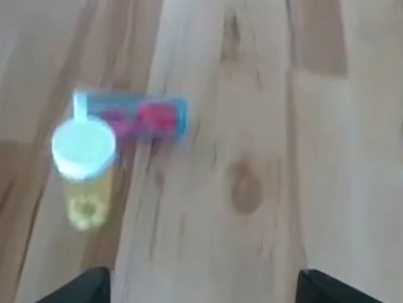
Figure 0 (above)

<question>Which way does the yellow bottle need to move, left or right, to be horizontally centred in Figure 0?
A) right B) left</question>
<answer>A</answer>
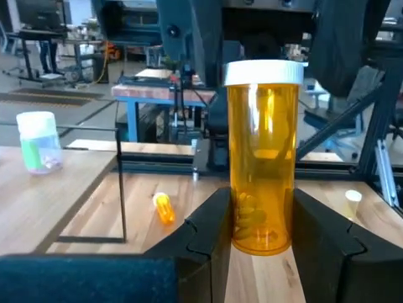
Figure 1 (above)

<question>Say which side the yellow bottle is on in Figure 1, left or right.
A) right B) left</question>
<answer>A</answer>
